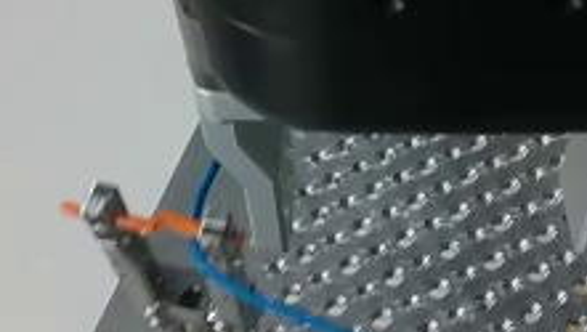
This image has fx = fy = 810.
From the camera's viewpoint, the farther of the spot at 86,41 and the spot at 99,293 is the spot at 86,41.
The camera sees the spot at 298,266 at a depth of 35.0 centimeters.
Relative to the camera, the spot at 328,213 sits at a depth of 36.6 centimeters.
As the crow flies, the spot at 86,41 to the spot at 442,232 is 22.7 centimeters.
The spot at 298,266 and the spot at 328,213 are 3.0 centimeters apart.
